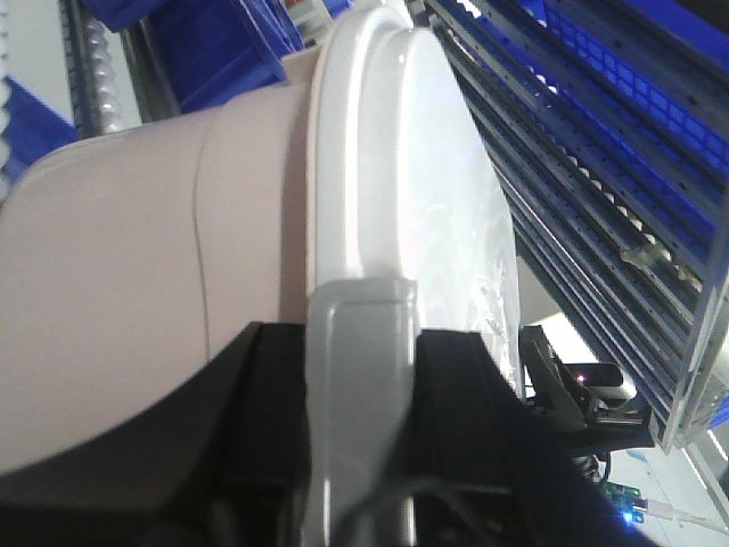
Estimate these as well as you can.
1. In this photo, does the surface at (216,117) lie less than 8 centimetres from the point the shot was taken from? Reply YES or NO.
NO.
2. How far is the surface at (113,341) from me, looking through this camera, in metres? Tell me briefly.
Seen from the camera, the surface at (113,341) lies at a depth of 0.135 metres.
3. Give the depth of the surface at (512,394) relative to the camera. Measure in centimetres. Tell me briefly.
Relative to the camera, the surface at (512,394) sits at a depth of 9.1 centimetres.
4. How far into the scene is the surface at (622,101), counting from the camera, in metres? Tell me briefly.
Along the camera's viewing axis, the surface at (622,101) is 0.695 metres out.
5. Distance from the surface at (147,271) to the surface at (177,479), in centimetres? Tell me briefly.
A string stretched from the surface at (177,479) to the surface at (147,271) would measure 7.5 centimetres.
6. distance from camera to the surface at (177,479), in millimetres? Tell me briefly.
Along the camera's viewing axis, the surface at (177,479) is 62 millimetres out.
